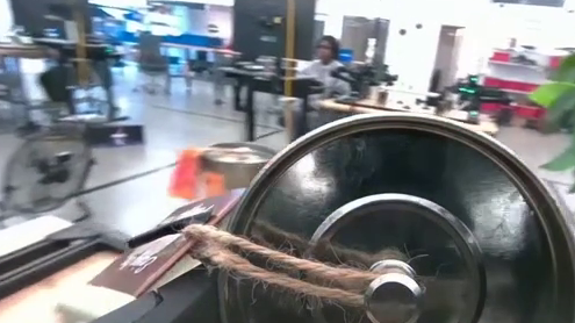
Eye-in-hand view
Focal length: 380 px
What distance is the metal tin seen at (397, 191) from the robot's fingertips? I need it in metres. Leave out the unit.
0.030
